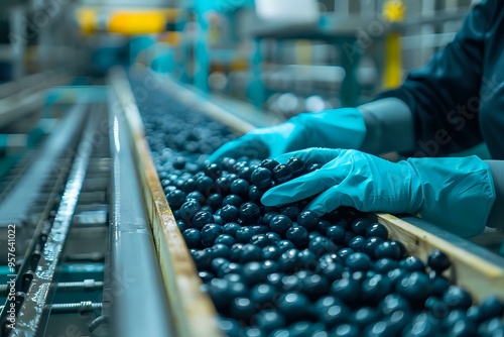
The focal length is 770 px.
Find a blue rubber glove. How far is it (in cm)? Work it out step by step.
Pixel: (394, 187)
Opposite edges: (265, 193), (493, 197)
Apparent span = sqrt((493 - 265)^2 + (197 - 193)^2) = 228 px
Physical span ≈ 24.0 cm
Distance = focal length * physical span / apparent span = 770 * 24.0 / 228 = 81.1 cm
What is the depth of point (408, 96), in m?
1.010
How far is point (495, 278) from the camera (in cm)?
67.6
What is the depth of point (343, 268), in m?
0.725
